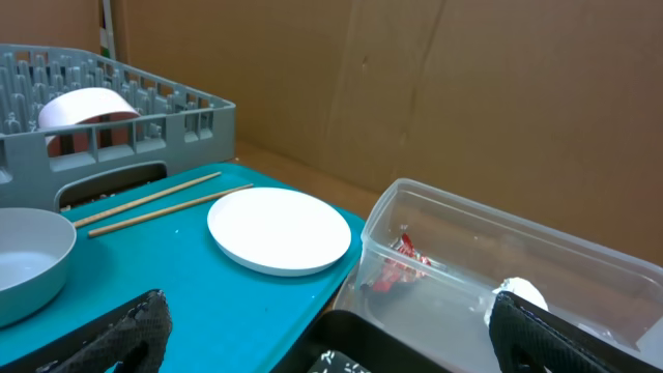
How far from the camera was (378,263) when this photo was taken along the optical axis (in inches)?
11.64

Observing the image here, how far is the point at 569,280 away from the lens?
0.403m

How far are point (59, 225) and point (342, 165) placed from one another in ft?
1.520

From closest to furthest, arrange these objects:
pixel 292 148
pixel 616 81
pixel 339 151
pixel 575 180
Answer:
pixel 616 81 < pixel 575 180 < pixel 339 151 < pixel 292 148

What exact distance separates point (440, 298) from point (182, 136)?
0.442m

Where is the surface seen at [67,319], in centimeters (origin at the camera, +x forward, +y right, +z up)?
(27.6, -21.6, -11.2)

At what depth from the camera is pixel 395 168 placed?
62.8cm

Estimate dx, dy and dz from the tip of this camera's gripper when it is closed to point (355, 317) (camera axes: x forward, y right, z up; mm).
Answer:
(196, 24, -80)

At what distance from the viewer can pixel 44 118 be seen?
395 mm

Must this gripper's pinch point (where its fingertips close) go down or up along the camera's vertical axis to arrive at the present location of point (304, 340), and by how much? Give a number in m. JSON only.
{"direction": "down", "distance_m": 0.093}

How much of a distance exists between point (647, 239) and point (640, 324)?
0.603 ft

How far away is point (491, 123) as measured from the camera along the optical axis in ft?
1.749

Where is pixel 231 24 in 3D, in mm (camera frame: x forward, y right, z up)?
(685, -198, 329)

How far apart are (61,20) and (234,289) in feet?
2.986

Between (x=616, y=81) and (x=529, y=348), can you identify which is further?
(x=616, y=81)

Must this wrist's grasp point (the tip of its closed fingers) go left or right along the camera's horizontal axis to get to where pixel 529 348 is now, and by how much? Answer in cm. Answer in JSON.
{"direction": "right", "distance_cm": 4.7}

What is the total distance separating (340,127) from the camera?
0.650 meters

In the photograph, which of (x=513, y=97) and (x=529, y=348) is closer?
(x=529, y=348)

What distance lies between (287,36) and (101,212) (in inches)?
17.37

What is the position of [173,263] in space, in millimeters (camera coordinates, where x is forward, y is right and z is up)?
(360, -167, -85)

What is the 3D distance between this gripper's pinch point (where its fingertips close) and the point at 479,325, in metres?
0.233

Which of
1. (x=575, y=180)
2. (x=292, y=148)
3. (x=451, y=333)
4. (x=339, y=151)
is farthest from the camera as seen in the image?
(x=292, y=148)

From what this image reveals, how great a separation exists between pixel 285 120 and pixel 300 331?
0.472 meters

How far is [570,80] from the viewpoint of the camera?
1.548 ft

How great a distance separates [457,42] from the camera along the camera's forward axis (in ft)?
1.704

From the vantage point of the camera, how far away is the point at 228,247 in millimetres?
384

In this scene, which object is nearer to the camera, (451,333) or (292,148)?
(451,333)
